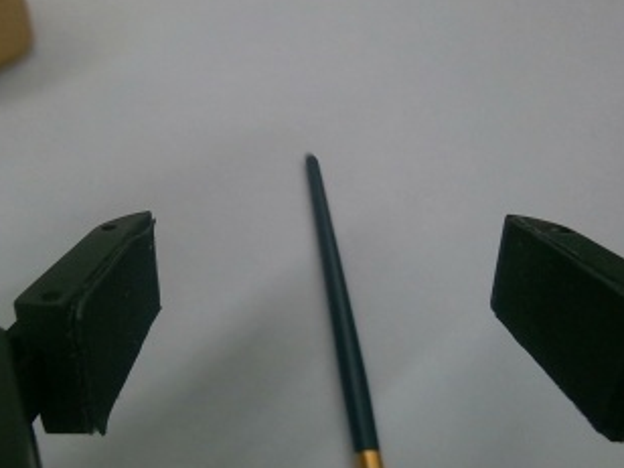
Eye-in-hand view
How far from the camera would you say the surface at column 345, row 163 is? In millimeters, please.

186 millimeters

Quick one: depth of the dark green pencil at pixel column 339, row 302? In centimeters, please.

14.7 centimeters

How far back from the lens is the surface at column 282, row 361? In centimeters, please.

13.8 centimeters

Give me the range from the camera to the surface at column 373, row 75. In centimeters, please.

22.0 centimeters

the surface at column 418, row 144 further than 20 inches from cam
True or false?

False

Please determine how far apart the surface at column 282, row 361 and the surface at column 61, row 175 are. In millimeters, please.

108 millimeters

